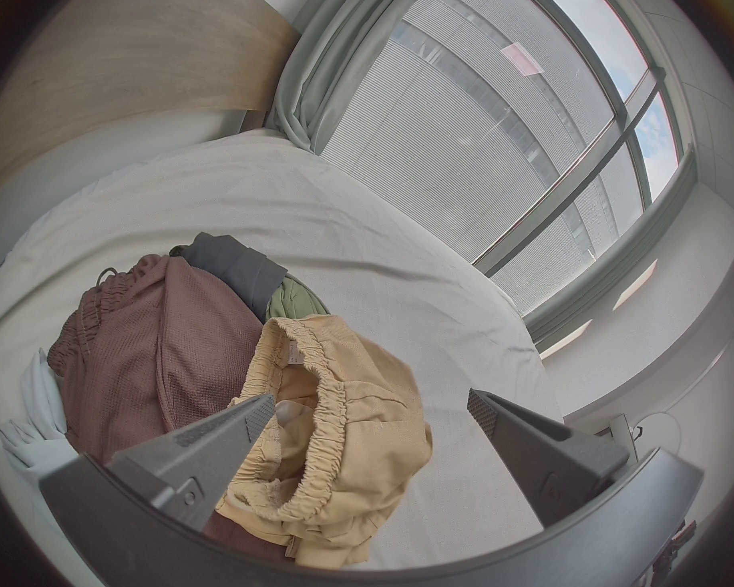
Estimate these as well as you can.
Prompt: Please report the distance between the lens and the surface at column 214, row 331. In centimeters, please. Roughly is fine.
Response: It's roughly 18 cm from the lens.

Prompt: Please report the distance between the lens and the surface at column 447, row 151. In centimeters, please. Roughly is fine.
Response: It's roughly 95 cm from the lens.

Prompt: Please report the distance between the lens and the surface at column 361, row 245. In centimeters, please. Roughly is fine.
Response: It's roughly 55 cm from the lens.

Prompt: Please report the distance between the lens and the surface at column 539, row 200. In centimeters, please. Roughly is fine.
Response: It's roughly 107 cm from the lens.

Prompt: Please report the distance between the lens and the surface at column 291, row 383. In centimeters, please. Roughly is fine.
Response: It's roughly 22 cm from the lens.

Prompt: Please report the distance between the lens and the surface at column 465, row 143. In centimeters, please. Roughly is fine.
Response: It's roughly 91 cm from the lens.

